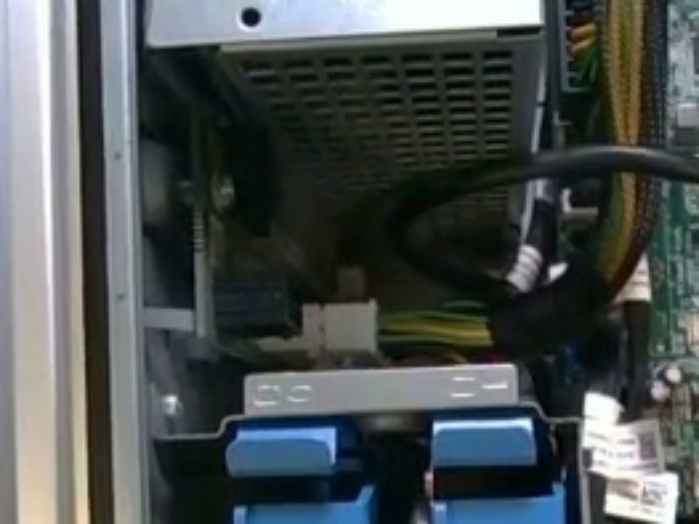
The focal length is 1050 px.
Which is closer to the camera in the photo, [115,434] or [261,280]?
[115,434]

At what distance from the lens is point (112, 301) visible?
0.164 metres

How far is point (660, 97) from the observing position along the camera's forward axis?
23.5 cm

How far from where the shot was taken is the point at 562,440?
165 mm

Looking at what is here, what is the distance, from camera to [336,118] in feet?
0.674

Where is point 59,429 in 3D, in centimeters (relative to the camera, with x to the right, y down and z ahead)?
(-9.2, 5.4, 34.3)

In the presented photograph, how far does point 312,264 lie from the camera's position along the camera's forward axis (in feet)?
0.822

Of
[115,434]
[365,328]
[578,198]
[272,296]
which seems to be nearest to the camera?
[115,434]

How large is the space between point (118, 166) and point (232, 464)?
0.049 metres

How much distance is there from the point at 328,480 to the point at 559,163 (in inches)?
3.62

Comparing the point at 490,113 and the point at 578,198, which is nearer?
the point at 490,113

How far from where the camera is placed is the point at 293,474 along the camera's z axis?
0.167 metres

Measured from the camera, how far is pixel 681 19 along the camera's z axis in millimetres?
317

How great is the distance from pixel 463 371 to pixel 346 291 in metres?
0.137

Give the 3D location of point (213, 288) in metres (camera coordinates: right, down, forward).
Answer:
(-0.024, 0.005, 0.191)

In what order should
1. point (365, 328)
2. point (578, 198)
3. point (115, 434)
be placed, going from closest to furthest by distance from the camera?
1. point (115, 434)
2. point (365, 328)
3. point (578, 198)

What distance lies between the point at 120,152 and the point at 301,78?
1.41 inches

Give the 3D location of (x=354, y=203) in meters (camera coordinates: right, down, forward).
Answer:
(0.002, -0.013, 0.257)

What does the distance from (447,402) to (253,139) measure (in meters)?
0.069

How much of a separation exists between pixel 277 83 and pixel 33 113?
0.199 meters

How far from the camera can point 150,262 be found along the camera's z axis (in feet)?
0.568

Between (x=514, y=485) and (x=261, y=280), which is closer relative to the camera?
(x=514, y=485)

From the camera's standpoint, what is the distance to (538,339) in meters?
0.239
